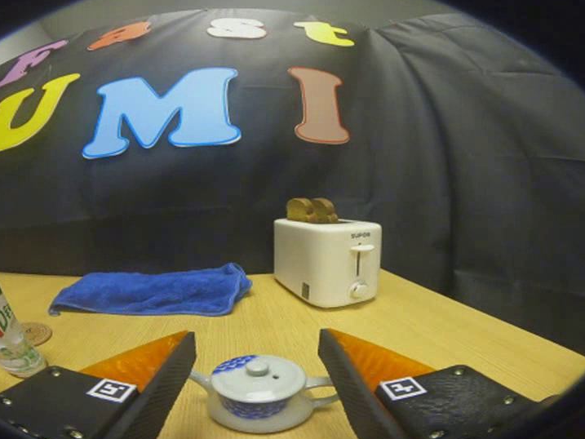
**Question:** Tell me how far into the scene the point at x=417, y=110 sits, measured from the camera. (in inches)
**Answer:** about 24.6 inches

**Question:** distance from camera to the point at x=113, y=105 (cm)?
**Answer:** about 46.6 centimeters

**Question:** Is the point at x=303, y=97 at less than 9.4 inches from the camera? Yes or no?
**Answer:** no

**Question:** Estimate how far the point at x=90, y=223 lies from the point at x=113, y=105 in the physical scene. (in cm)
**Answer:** about 33.9 centimeters

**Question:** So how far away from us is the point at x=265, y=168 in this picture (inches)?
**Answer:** about 23.2 inches

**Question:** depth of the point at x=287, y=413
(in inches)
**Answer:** about 4.8 inches

